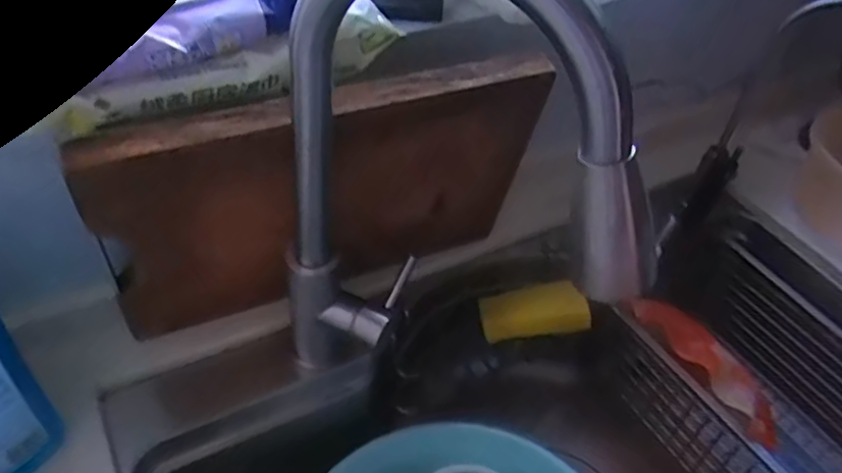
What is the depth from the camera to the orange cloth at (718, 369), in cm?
65.6
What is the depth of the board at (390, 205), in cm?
57.8
